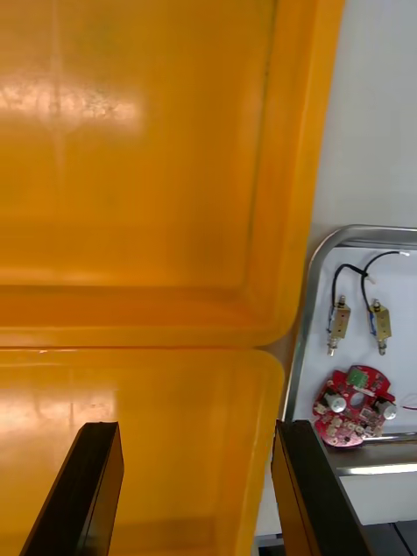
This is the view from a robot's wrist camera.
Now determine: the spot at (24,180) or the spot at (401,149), which is farther from the camera?
1: the spot at (401,149)
2: the spot at (24,180)
1
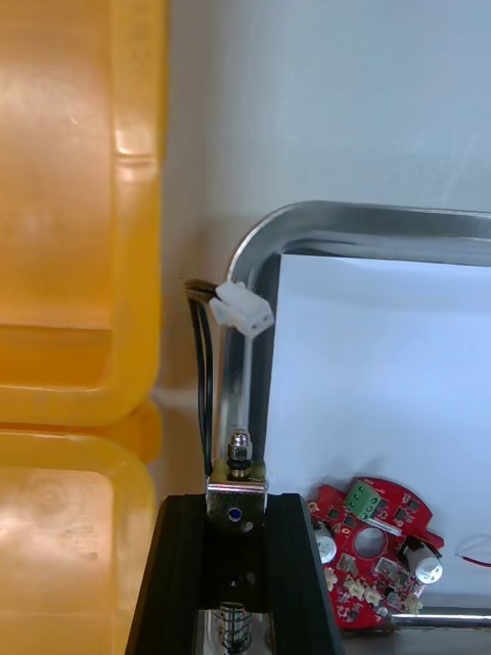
Now determine: the spot at (173,250) or the spot at (59,449), which is farther from the camera?
1: the spot at (173,250)
2: the spot at (59,449)
1
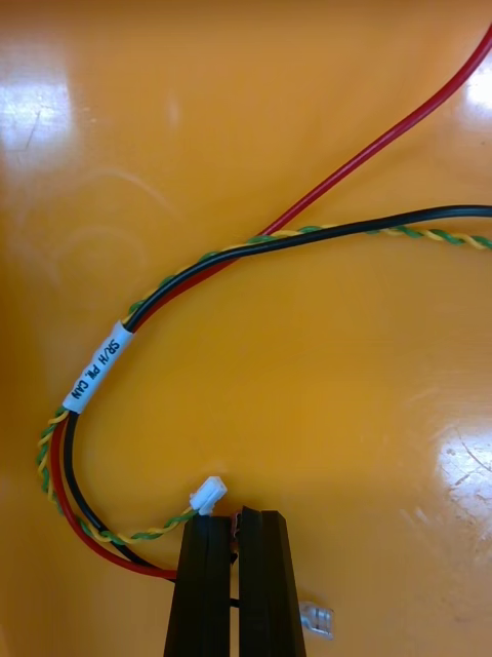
Now determine: the spot at (76,609) or the spot at (173,266), which is farther from the camera?
1: the spot at (76,609)
2: the spot at (173,266)
1
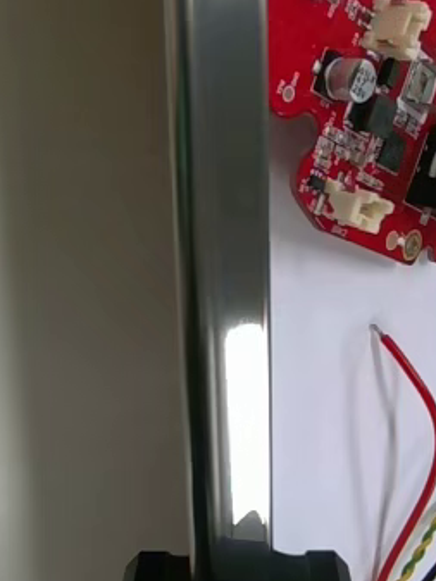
Now determine: the spot at (311,545) or the spot at (33,542), which is farther from the camera?
1: the spot at (311,545)
2: the spot at (33,542)
1
